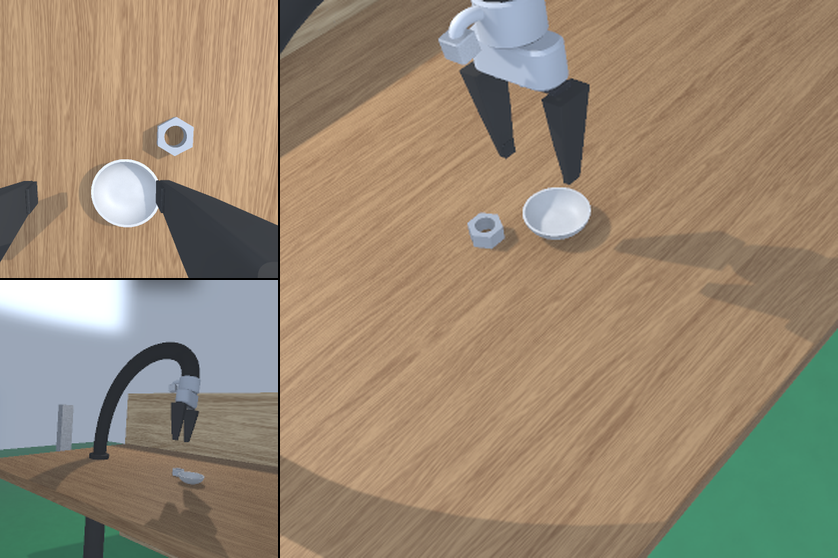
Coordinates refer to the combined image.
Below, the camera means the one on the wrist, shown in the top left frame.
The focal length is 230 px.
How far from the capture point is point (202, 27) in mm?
278

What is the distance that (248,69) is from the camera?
28.2 cm

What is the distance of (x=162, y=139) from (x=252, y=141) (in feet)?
0.351

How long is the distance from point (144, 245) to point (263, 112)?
8.52 inches

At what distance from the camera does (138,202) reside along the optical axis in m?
0.293

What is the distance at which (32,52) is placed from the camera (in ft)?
0.923

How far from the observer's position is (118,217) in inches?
11.19

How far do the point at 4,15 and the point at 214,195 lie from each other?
34.3 cm

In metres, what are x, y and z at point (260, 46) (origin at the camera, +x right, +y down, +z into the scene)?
(0.133, -0.103, 0.280)

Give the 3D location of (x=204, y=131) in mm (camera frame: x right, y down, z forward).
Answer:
(77, -9, 289)

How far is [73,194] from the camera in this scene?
0.297 meters

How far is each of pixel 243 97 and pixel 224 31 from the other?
77 mm

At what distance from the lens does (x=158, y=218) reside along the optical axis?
0.981ft

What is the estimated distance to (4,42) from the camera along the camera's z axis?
28.0cm
